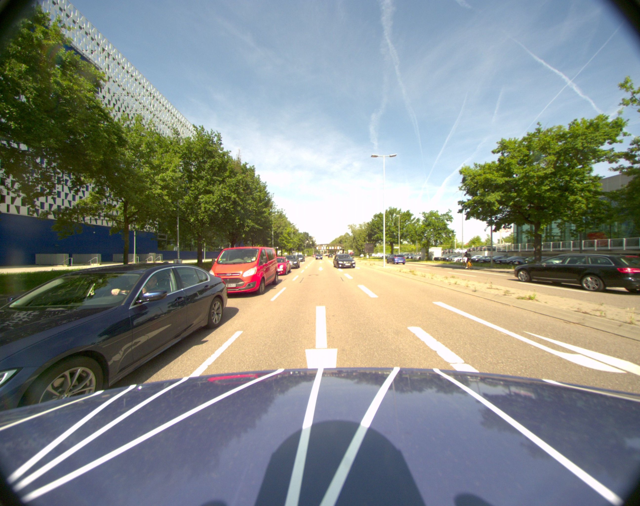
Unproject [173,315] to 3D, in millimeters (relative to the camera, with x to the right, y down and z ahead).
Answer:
(-2315, 934, 3522)

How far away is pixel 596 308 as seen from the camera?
6200mm

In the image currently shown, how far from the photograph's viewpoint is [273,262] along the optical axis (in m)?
11.1

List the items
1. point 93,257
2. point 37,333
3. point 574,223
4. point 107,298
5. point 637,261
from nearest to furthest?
point 37,333, point 107,298, point 637,261, point 574,223, point 93,257

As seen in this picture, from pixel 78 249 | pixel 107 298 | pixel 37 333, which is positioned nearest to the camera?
pixel 37 333

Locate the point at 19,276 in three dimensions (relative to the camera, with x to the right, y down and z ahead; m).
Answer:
(-18.88, 1.33, 14.08)

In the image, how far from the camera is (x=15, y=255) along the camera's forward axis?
812 inches

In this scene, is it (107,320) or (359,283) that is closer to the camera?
(107,320)

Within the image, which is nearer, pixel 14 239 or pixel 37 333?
pixel 37 333

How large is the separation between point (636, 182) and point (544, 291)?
24.6 ft

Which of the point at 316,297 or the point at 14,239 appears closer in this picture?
the point at 316,297

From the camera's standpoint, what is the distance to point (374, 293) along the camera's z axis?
908 cm

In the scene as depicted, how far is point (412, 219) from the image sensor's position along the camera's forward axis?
57.6 metres

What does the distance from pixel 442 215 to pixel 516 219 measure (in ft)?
52.7

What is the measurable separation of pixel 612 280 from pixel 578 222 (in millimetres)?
11557

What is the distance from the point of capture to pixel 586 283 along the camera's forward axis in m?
8.66

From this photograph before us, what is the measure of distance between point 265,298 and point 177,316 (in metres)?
5.32

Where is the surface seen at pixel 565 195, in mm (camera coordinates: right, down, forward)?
(20588, -5013, 18947)

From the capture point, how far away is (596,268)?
8.68 metres

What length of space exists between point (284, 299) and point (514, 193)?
23.7m

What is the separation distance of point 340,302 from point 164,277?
17.0ft

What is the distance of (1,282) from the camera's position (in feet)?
40.5

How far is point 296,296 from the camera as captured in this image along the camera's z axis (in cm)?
890
